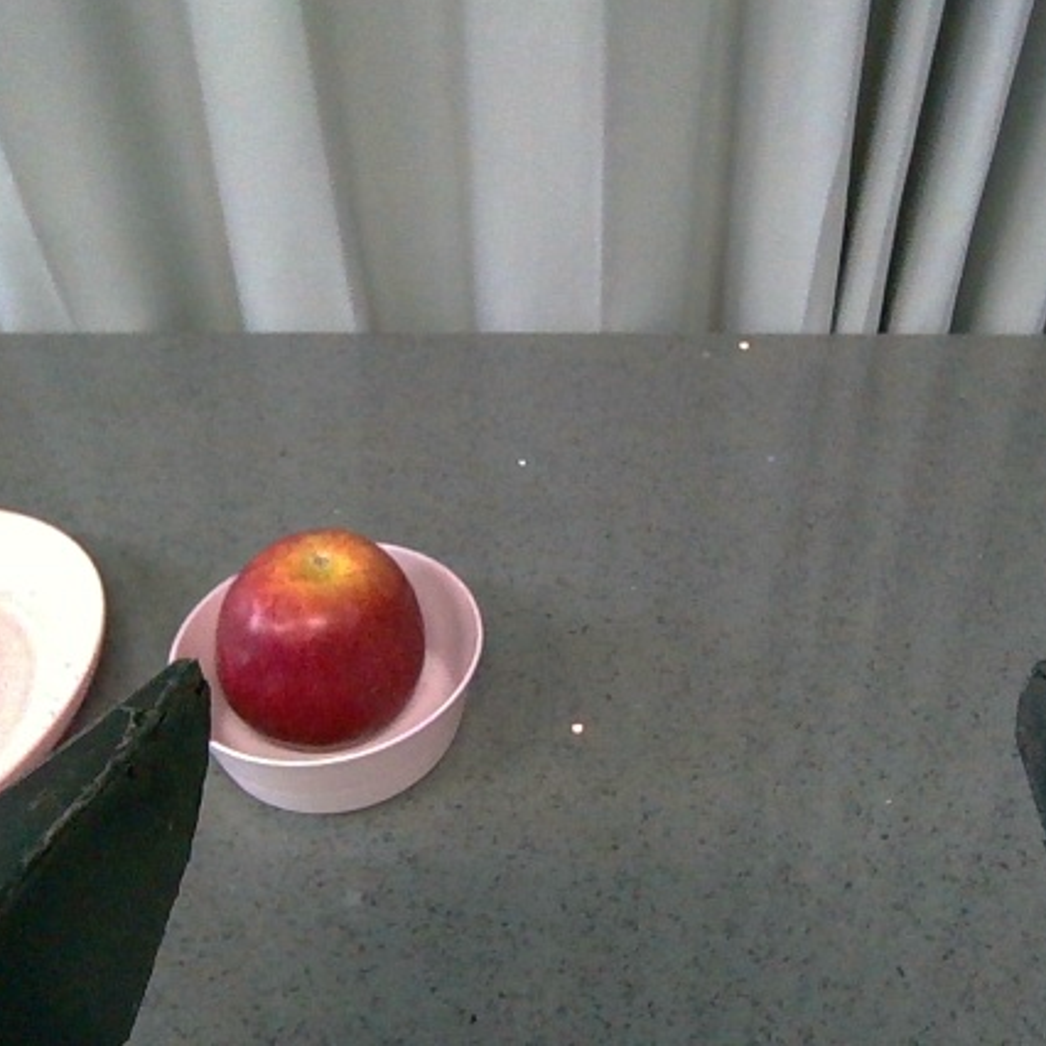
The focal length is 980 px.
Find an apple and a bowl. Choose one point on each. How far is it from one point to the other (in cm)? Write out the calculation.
Apple: pixel (322, 622), depth ≈ 34.3 cm
Bowl: pixel (349, 777), depth ≈ 35.2 cm
Difference in the image plane ≈ 5.8 cm
Depth difference = 35.2 - 34.3 = 0.9 cm
Distance = √(difference in the image plane² + depth difference²) = √(5.8² + 0.9²) = 5.9 cm
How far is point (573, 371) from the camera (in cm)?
67.6
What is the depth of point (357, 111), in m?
0.652
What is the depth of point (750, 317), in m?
0.704
